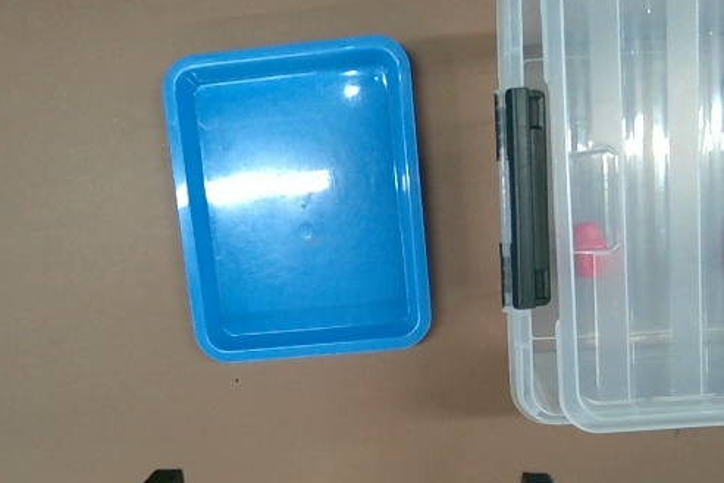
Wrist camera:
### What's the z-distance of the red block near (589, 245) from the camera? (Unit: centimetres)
48.6 centimetres

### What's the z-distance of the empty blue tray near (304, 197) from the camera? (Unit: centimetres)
63.6 centimetres

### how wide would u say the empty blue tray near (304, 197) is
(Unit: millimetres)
264 millimetres

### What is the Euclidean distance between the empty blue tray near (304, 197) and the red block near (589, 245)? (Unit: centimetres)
31.2 centimetres

